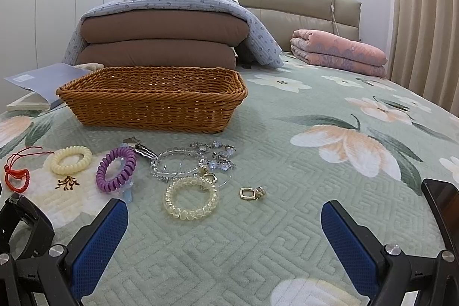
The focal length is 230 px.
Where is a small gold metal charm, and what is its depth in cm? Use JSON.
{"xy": [252, 193], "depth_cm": 21.2}
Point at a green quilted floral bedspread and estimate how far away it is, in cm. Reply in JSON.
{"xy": [227, 260], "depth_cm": 14.4}
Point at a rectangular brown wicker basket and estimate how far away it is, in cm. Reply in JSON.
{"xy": [152, 103], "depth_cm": 28.0}
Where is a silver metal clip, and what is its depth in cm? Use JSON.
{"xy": [141, 146], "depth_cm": 25.7}
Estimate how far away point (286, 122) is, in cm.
37.6
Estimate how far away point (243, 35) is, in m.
0.765
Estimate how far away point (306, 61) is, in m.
1.311
